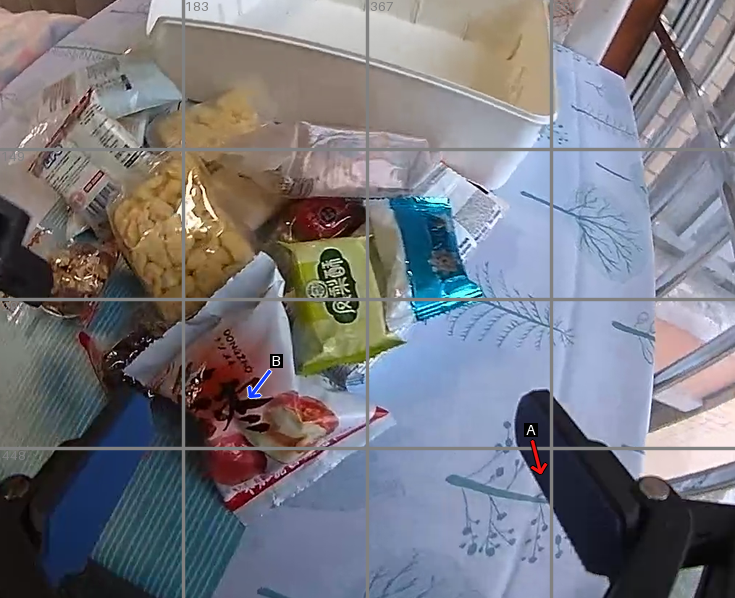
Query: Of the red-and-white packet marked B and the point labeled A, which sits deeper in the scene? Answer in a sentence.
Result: The farther one is the red-and-white packet marked B.
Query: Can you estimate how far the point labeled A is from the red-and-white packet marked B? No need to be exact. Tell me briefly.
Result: 13 cm
